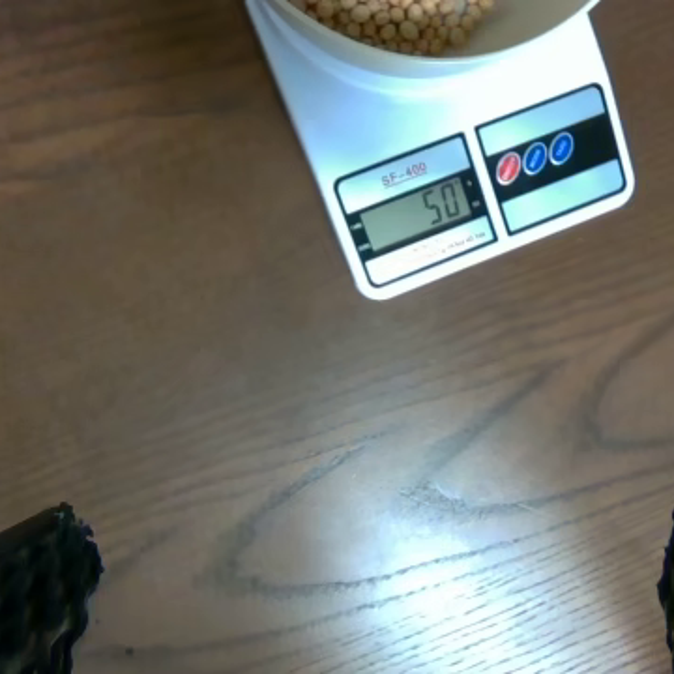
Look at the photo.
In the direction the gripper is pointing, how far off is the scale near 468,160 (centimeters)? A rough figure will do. Still 23 centimeters.
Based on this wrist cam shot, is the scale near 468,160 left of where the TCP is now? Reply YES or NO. NO
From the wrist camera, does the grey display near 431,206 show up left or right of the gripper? Right, no doubt.
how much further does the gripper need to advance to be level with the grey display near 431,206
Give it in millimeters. Roughly 219 millimeters ahead of the tips.
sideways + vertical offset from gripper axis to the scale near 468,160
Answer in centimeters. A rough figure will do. Go 4 centimeters right and 2 centimeters up.
